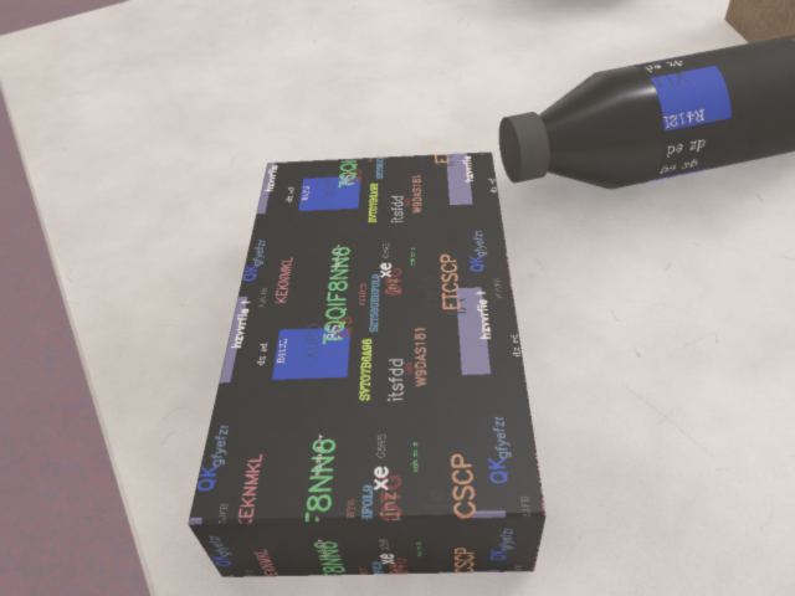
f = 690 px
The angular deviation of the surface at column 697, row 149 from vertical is 2°.
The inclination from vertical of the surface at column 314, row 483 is 90°.
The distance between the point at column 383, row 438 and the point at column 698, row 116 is 0.20 meters.
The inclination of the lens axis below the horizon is 47°.
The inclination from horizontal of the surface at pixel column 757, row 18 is 90°.
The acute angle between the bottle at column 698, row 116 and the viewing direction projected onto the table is 80°.
